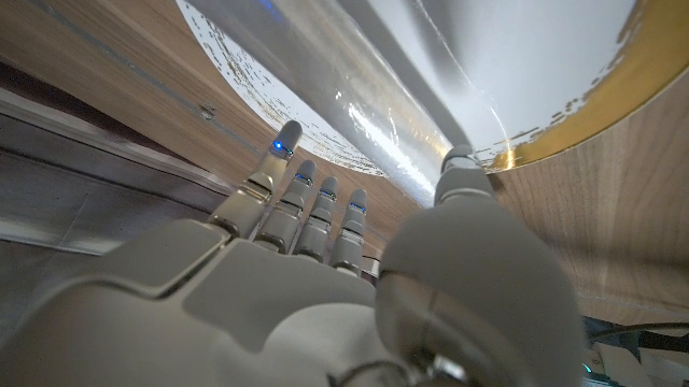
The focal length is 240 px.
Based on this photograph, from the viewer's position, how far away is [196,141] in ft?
1.34

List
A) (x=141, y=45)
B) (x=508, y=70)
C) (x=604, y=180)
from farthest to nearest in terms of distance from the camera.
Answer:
(x=141, y=45)
(x=604, y=180)
(x=508, y=70)

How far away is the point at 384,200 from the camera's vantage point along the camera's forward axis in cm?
36.6

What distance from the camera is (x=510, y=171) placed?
0.21 m

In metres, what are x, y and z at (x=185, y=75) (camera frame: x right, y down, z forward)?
(-0.164, -0.119, 0.244)

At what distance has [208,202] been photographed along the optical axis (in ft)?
1.83

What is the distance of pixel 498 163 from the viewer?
19.0 centimetres

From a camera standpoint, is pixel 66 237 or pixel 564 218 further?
pixel 66 237

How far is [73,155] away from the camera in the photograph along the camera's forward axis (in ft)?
1.39

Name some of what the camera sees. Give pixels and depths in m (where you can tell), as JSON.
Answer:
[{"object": "plate", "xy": [538, 43], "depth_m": 0.116}, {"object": "roll", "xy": [366, 108]}]

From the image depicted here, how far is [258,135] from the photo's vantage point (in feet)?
1.02

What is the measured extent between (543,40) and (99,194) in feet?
2.11

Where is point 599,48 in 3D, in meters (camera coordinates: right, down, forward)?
(0.115, -0.064, 0.109)

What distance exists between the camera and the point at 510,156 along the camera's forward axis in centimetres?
17.9

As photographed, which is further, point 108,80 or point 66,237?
point 66,237

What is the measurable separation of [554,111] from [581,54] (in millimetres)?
34

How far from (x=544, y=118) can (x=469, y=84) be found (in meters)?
0.05
